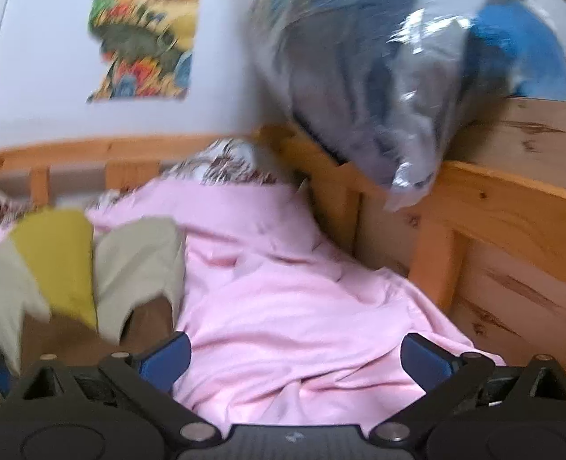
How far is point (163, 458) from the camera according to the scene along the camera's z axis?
0.044 meters

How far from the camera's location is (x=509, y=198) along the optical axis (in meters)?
0.194

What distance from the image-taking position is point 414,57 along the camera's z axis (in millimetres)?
184

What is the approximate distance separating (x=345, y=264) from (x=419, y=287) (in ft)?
0.296

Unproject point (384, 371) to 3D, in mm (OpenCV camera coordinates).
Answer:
(62, 86, 182)

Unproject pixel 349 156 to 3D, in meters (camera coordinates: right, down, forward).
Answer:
(0.056, -0.063, 0.275)

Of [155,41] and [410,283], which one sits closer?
[410,283]

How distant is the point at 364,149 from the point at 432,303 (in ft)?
0.476

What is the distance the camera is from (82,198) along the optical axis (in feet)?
2.097

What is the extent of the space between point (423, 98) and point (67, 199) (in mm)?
718

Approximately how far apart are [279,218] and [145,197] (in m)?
0.225

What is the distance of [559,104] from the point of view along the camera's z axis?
0.557 ft

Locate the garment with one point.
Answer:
(69, 267)

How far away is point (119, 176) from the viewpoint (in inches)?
24.87

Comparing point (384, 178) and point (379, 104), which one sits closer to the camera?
point (379, 104)

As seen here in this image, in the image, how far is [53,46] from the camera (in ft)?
1.811

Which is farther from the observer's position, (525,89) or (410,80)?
(525,89)

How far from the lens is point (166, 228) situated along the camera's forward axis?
0.373 meters
